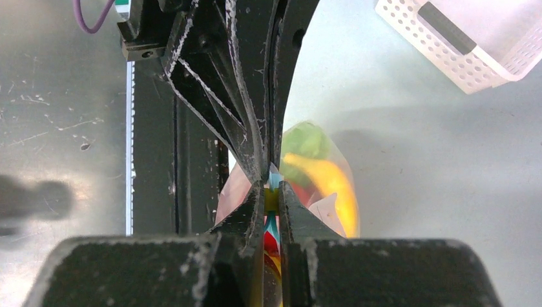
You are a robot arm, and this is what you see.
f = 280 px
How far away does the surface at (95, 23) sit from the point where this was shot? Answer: 16 inches
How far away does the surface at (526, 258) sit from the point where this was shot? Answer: 15 inches
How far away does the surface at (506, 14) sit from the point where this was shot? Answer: 16 inches
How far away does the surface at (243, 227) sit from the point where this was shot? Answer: 3 inches
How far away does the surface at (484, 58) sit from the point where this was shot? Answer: 13 inches
